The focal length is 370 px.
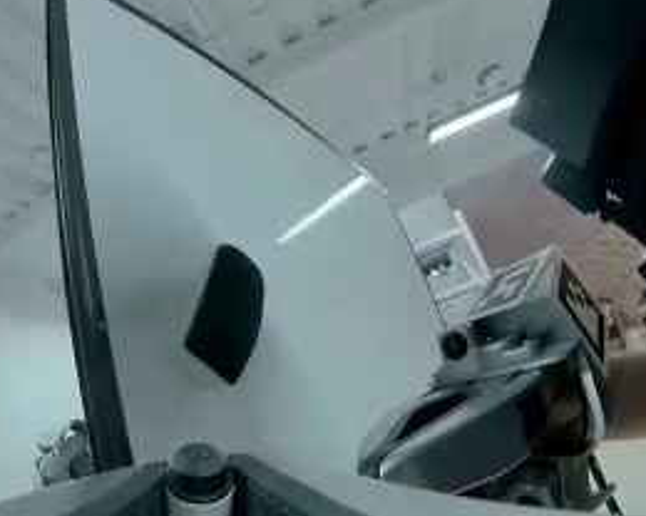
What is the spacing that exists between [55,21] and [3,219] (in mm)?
3045

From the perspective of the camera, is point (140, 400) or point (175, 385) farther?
point (175, 385)

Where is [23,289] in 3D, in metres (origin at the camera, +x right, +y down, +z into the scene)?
(-2.681, 0.281, 2.670)

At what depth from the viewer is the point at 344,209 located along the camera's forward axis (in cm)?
80.9

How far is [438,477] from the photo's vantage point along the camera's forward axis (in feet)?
0.482

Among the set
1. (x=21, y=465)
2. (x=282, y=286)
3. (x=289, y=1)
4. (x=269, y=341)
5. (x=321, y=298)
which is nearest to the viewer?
(x=269, y=341)

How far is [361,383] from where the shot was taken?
20.01 inches

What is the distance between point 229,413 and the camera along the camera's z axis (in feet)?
0.877

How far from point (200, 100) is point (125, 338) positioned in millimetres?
360

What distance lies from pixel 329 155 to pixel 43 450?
3142 mm

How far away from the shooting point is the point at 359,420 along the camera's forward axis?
458 millimetres

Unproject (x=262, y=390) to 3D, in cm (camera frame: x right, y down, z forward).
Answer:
(-4.9, 11.6, 31.4)

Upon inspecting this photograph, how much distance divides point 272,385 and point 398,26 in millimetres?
2357

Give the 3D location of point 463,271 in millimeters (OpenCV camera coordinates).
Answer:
(1333, 123, 3661)

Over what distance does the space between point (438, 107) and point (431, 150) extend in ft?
2.106

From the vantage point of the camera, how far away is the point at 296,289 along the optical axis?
17.84 inches

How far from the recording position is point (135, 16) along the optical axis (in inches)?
16.55

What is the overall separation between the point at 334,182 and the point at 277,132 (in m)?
0.212

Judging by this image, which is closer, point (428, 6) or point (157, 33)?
point (157, 33)

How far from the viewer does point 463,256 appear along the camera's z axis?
3.699m

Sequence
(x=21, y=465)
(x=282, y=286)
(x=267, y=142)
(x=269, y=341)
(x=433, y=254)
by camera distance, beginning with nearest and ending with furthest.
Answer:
1. (x=269, y=341)
2. (x=282, y=286)
3. (x=267, y=142)
4. (x=21, y=465)
5. (x=433, y=254)

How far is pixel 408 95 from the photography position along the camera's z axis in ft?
10.034

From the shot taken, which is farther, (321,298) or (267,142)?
(267,142)
